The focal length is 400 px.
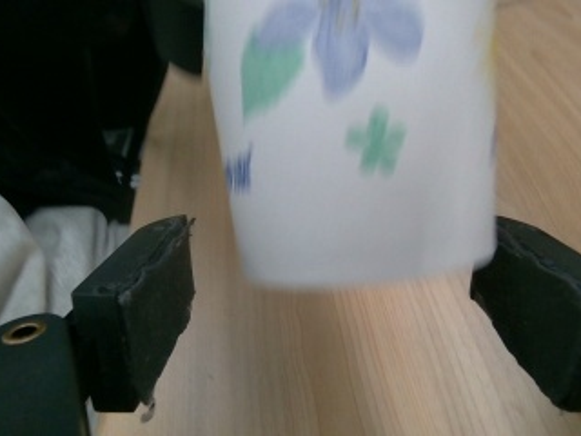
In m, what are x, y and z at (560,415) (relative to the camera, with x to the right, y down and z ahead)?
(0.118, 0.086, 0.168)

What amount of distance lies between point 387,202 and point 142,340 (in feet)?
0.172

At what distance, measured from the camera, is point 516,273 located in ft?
0.252

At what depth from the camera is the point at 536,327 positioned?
0.239 ft

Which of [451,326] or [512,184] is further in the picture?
[512,184]

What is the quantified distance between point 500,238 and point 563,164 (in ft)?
0.713

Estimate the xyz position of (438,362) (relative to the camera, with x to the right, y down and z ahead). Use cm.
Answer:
(7.3, 7.1, 19.2)

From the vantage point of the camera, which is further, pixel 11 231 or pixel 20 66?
pixel 20 66

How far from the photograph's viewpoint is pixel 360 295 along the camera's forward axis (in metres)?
0.224

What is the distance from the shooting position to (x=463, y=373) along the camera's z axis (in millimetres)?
187

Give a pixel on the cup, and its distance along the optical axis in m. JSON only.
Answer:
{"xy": [351, 137], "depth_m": 0.073}

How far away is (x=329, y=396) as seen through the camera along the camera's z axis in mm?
194

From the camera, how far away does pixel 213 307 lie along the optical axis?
0.785 ft

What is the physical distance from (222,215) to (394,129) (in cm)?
22.5

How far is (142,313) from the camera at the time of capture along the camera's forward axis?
0.071 meters

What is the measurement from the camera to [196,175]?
12.51 inches

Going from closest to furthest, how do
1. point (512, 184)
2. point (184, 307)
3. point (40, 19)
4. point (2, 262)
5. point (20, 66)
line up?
point (184, 307) < point (2, 262) < point (512, 184) < point (40, 19) < point (20, 66)

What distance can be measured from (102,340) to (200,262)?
19.9 cm
